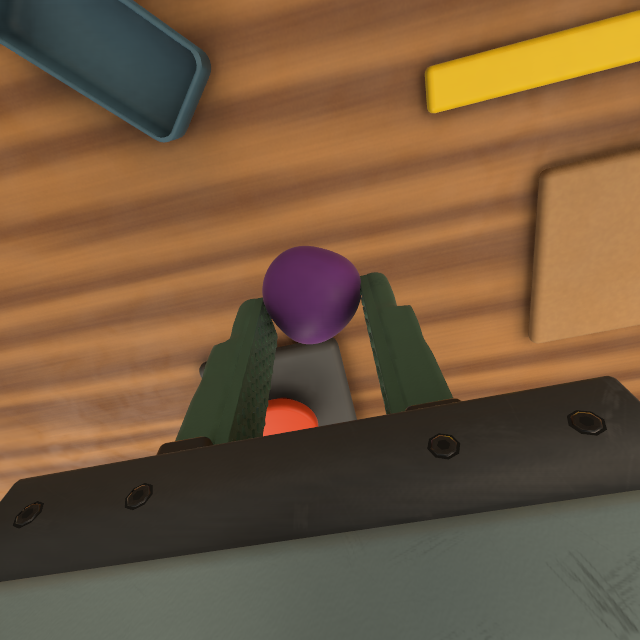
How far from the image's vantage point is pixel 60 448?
0.44 meters

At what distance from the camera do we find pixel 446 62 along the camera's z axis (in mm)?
244

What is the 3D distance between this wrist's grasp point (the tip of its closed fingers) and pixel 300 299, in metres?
0.02

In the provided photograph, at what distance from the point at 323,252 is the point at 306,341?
3.3 cm

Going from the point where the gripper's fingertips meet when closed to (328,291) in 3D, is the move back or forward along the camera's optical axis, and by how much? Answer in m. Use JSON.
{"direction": "back", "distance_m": 0.025}

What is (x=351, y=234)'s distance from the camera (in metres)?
0.31

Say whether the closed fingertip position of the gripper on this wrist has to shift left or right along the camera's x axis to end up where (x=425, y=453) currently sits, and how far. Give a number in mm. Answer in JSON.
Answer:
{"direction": "right", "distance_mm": 18}

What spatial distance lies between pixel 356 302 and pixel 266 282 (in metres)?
0.03

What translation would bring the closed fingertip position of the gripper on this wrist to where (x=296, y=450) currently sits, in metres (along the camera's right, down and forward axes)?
(-0.002, 0.027, -0.089)

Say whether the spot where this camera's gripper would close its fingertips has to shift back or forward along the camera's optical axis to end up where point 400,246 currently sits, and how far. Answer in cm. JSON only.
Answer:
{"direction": "forward", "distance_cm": 16.5}

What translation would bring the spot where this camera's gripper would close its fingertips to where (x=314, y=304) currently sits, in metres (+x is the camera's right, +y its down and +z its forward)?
(0.000, 0.000, -0.024)

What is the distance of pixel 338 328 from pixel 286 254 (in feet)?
0.11

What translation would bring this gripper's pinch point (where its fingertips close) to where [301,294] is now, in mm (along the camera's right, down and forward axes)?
(-5, -4, -23)

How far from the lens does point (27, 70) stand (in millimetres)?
251

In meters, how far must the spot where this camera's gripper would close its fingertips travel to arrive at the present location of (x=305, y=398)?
0.24

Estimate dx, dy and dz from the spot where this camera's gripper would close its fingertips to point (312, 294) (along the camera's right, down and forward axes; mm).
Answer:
(-1, -4, -25)

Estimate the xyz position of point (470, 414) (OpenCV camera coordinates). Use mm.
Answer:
(24, 15, 61)

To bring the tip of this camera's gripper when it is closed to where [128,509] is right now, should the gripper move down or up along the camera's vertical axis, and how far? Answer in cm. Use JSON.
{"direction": "down", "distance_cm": 3.6}

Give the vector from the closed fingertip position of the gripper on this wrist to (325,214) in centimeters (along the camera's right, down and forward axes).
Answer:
(0.6, -8.0, 15.0)

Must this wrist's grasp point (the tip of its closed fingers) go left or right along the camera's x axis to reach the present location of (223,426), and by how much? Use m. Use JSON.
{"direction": "left", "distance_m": 0.022}
